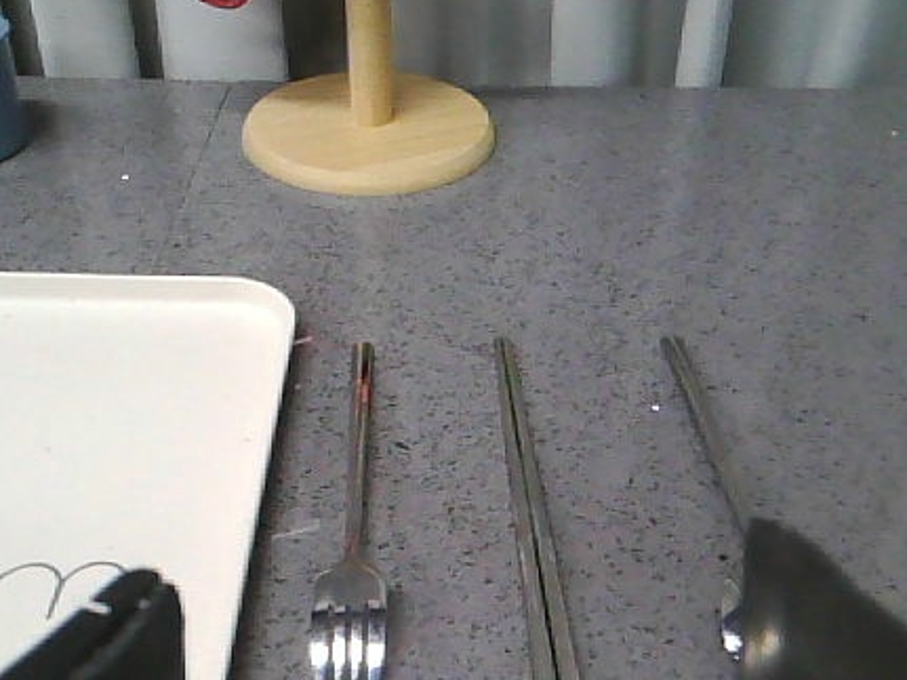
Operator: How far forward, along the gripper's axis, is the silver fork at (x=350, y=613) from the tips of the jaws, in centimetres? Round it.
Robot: 18
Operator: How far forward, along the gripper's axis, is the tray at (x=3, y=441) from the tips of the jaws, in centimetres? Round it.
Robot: 26
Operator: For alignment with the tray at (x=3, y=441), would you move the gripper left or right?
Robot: left
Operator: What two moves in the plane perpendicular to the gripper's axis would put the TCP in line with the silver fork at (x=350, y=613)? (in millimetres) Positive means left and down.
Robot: 36, 124
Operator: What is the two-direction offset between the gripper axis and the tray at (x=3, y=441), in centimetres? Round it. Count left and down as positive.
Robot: 18, 10
